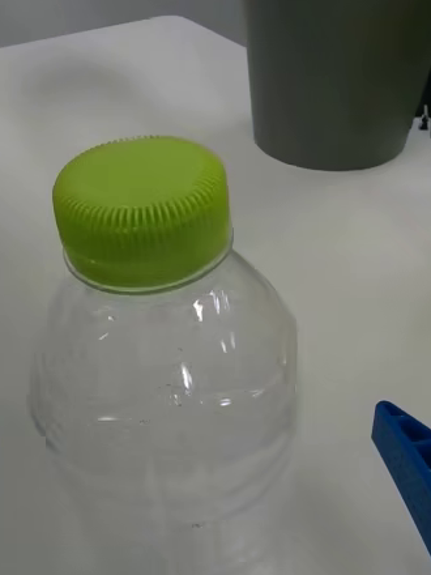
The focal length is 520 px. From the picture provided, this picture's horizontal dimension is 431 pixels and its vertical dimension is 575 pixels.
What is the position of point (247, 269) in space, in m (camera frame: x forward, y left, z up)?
(0.384, -0.023, 0.013)

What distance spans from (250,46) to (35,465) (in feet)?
1.31

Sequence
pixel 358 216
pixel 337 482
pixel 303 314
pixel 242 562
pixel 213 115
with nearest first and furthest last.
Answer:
1. pixel 242 562
2. pixel 337 482
3. pixel 303 314
4. pixel 358 216
5. pixel 213 115

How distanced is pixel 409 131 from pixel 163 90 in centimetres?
32.4

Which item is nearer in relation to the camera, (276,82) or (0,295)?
(0,295)

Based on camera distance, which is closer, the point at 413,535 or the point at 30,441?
the point at 413,535

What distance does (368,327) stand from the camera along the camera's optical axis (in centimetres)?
34.1

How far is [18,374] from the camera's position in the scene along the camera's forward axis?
316 millimetres

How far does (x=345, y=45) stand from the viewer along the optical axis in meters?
0.41

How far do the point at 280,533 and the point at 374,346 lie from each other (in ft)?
0.44

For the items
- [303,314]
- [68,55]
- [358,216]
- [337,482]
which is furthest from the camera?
[68,55]

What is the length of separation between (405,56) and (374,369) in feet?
0.87

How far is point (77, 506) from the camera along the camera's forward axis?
0.25 meters

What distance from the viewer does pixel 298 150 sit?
0.49 meters

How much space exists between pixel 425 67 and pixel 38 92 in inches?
19.65

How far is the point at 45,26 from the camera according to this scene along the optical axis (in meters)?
1.62

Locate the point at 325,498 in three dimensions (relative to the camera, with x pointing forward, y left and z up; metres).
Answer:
(0.256, -0.054, -0.103)

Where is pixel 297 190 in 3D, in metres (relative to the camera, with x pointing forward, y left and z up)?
(0.472, -0.074, 0.089)

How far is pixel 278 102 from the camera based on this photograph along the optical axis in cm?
47.1

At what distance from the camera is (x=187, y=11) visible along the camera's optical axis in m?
1.85

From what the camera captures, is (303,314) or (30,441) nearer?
(30,441)

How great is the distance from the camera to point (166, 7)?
70.95 inches

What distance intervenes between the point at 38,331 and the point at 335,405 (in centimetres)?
19.8
